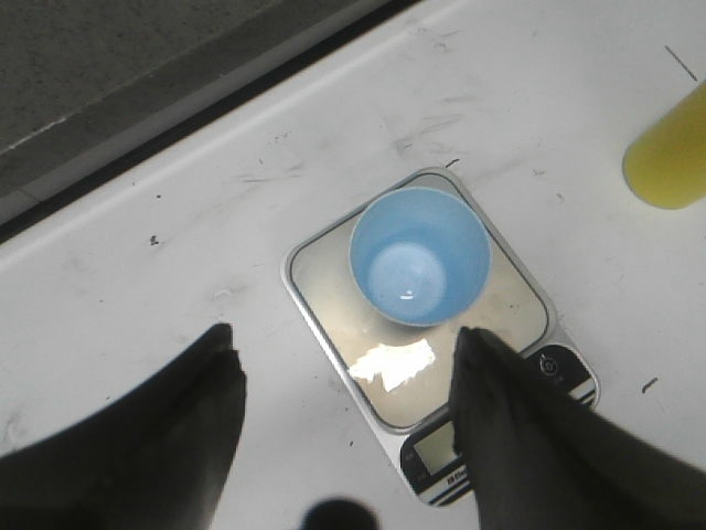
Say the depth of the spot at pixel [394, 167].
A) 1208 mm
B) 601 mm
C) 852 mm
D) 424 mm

D

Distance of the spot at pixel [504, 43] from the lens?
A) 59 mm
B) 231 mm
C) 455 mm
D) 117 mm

C

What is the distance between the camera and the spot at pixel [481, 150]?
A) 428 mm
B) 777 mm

A

